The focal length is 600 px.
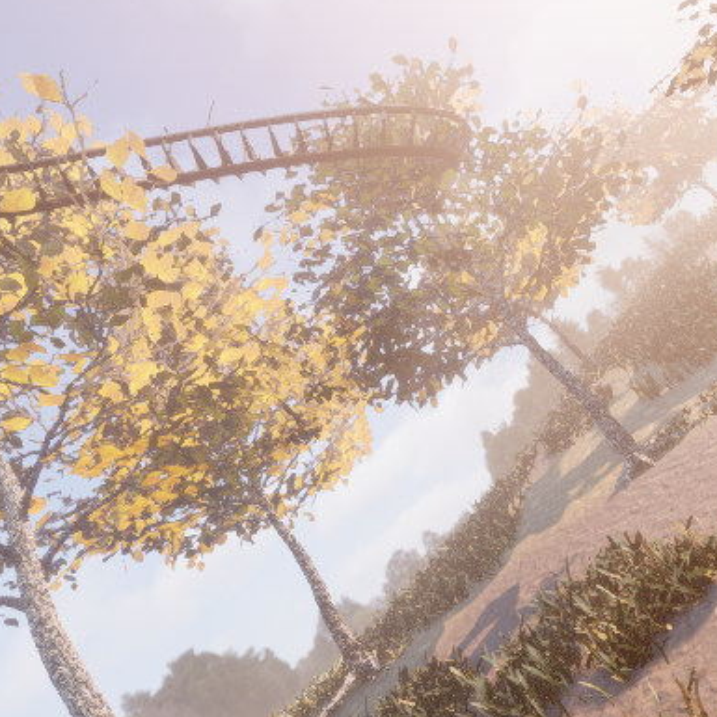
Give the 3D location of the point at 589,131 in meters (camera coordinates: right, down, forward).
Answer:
(9.69, -9.54, 23.28)

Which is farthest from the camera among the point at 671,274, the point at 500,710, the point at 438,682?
the point at 671,274

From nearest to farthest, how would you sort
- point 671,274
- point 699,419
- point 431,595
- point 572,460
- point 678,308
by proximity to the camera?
point 699,419 < point 431,595 < point 572,460 < point 678,308 < point 671,274

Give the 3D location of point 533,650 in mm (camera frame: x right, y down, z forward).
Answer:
(3818, 6176, 13125)

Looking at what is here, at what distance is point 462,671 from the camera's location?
58.1 feet

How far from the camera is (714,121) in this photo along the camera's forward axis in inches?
1444

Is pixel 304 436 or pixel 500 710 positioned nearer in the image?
pixel 500 710

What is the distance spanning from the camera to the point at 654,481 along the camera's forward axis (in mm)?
18864

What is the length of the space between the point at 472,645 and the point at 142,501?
13.3 meters

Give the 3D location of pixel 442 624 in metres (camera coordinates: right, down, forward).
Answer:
(3.51, 10.53, 24.87)

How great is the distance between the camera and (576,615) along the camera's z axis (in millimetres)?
13787

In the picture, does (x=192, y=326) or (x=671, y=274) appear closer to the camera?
(x=192, y=326)

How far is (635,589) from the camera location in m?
10.8

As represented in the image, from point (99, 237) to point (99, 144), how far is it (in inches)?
410

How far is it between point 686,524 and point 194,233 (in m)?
18.5

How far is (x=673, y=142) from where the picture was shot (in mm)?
35465

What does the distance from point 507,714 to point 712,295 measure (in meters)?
25.8

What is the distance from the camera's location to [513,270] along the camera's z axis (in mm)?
44220

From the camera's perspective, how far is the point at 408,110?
19290 mm

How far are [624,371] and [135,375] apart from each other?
26.5m

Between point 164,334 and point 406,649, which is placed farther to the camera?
point 164,334

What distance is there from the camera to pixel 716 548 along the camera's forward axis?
10.9 meters

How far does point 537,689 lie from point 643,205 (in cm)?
3530
